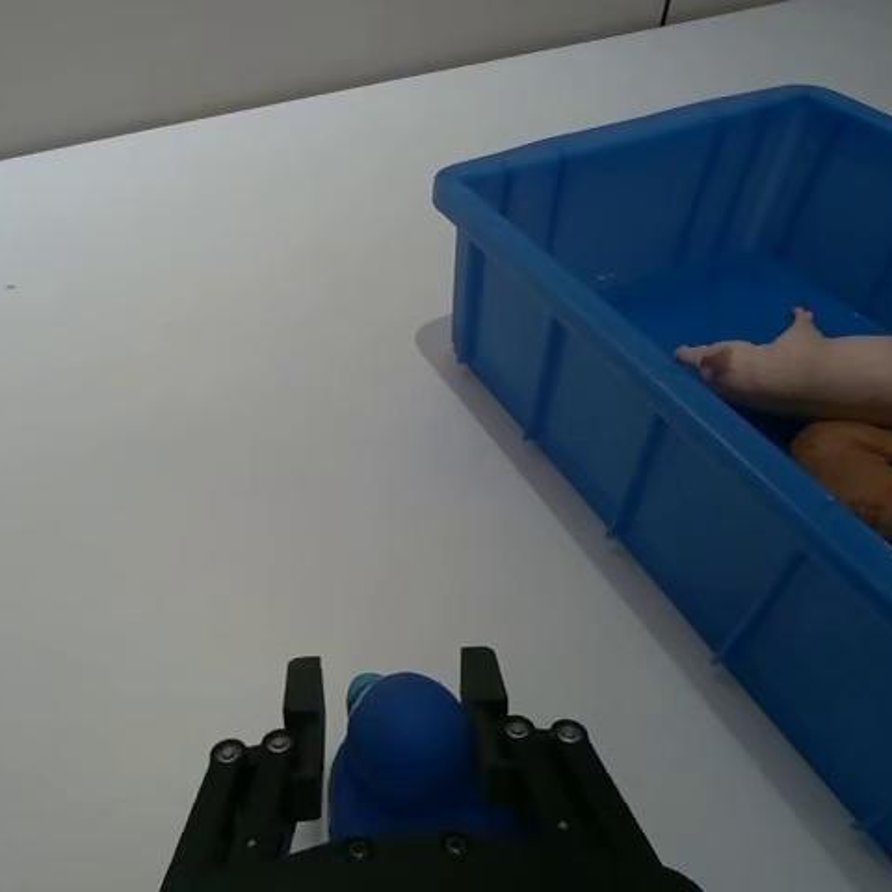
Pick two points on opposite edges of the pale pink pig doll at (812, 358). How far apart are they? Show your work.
True span ≈ 2.8 cm
Edges: (806, 414), (816, 328)
Apparent span = √((816 − 806)² + (414 − 328)²) = 87 px
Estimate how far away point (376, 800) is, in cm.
14.5
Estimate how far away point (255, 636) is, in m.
0.202
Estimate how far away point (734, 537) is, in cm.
17.5
